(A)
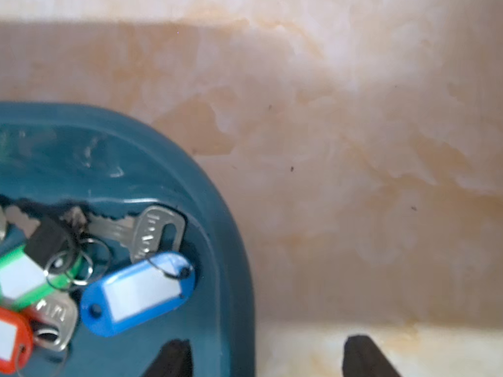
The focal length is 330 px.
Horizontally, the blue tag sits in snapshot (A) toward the left.
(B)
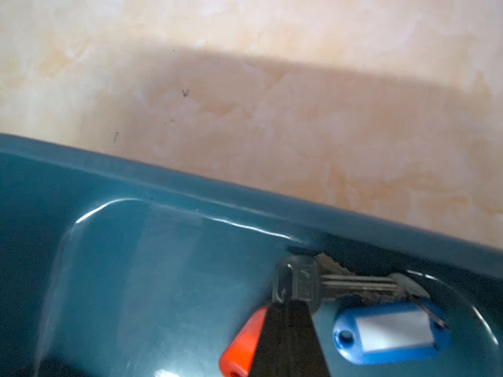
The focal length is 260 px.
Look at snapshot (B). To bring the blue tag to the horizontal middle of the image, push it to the left.
